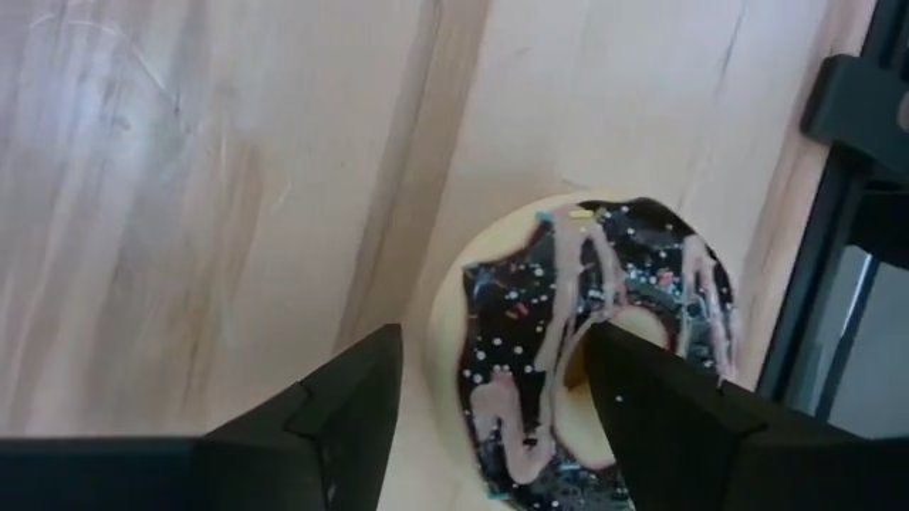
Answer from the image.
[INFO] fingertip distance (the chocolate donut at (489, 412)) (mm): 21
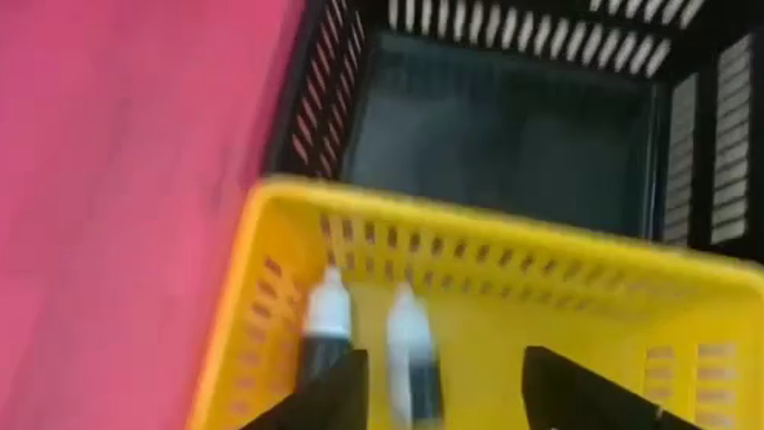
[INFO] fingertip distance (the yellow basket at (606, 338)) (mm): 99
